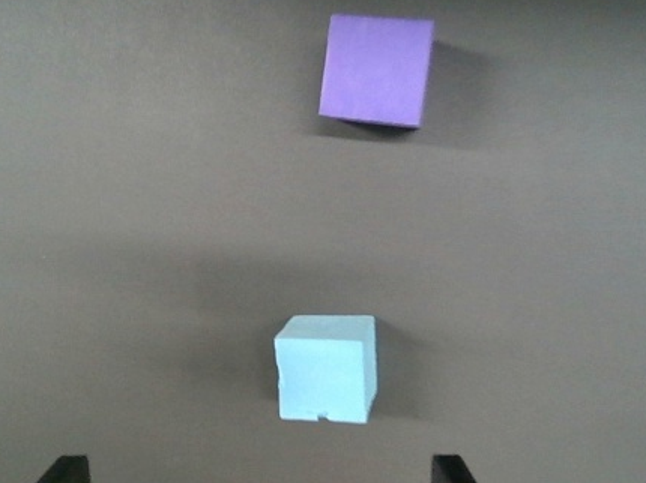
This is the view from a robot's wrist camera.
For this image, is the camera closer to the purple block or not, when compared with the point at (367,233)? Write 1 for yes and 0 for no. 1
What's the distance between the blue block at (325,369) and the point at (496,140)? Report lengths in cm. A rough figure will do. Around 19 cm.
